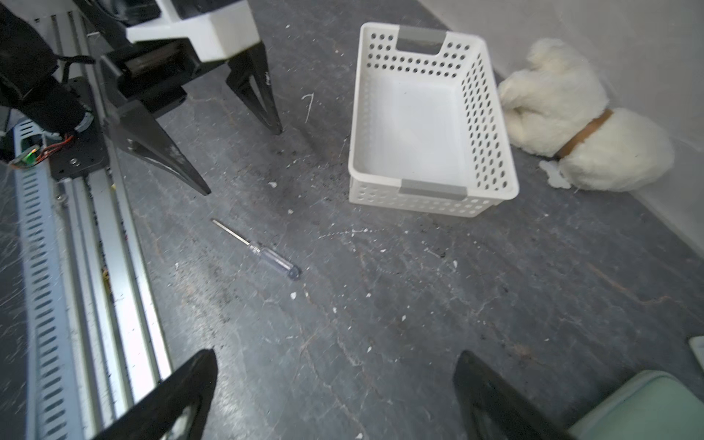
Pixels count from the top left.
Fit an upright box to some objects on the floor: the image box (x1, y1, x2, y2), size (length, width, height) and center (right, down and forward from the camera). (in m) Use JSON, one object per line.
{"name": "white plastic basket", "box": [348, 23, 519, 217], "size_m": [0.296, 0.209, 0.084], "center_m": [0.107, -0.147, 0.394]}

